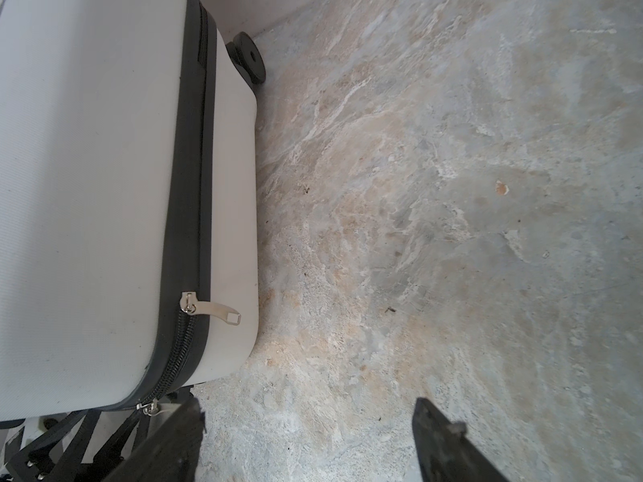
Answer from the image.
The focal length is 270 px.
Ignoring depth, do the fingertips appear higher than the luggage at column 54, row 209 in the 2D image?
no
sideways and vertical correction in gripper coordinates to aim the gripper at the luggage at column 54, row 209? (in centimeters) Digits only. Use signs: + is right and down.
(-12.3, -4.7)
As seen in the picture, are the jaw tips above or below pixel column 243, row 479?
above
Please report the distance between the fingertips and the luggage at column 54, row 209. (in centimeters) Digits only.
15.0
